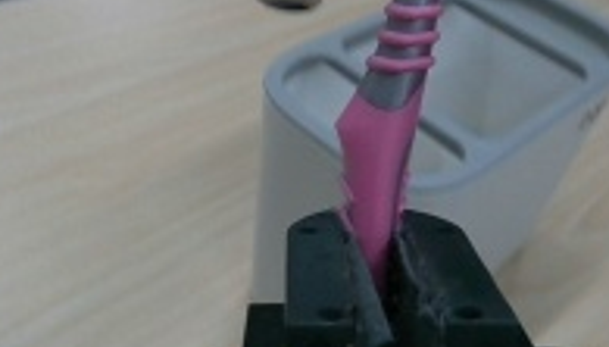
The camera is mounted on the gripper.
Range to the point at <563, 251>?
34.3 centimeters

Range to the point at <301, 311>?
7.9 centimeters

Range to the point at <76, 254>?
30.0 centimeters

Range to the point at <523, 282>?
32.3 centimeters

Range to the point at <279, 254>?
24.7 centimeters

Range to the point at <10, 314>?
27.3 centimeters

